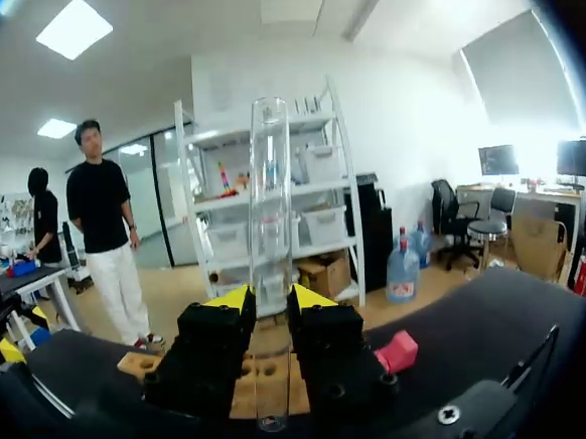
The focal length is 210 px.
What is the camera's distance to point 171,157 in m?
2.926

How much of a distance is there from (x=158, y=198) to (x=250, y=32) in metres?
2.848

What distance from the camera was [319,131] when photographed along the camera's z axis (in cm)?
178.5

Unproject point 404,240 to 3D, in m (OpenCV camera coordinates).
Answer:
(0.873, 0.169, 1.502)

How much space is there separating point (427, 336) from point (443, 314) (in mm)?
69

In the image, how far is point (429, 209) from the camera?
6.579ft

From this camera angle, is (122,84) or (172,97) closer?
(122,84)

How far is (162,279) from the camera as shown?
8.656 feet

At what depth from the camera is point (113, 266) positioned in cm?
103.1

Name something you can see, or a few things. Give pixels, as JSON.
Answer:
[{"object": "clear glass test tube", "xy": [269, 228]}]

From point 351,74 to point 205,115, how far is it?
4.918 ft

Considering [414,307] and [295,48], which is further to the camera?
[295,48]

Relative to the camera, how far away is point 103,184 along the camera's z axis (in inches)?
38.32

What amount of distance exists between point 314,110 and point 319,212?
980 mm

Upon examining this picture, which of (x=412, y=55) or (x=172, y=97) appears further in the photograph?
(x=172, y=97)

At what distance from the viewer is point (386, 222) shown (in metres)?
1.651

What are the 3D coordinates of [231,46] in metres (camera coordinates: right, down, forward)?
(-0.598, -1.768, 1.575)

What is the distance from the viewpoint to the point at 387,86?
1.740 meters
